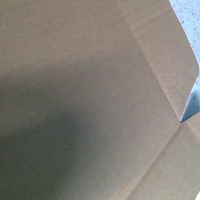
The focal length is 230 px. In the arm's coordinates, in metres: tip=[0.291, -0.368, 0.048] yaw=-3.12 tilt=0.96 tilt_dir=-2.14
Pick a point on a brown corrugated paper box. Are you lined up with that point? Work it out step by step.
Brown corrugated paper box: pixel (58, 70)
Where the gripper would land if lowered vertically: (60, 171)
Gap right in the image ≈ -0.005 m
Gap up in the image ≈ 0.056 m
Image right, in the arm's axes = (cos(yaw), sin(yaw)) = (cos(-3.12), sin(-3.12)) = (-1.000, -0.022)
Image up, in the arm's axes = (-sin(yaw), cos(yaw)) = (0.022, -1.000)
Move = gap right × image right + gap up × image up = -0.005 × (-1.000, -0.022) + 0.056 × (0.022, -1.000) = (0.006, -0.056) m
Target = tip + move = (0.291, -0.368) + (0.006, -0.056) = (0.297, -0.424) m
Distance to move = √(0.006² + (-0.056)²) = 0.056 m
Lined up (within 0.02 m)? 0.056 ≥ 0.02, so no
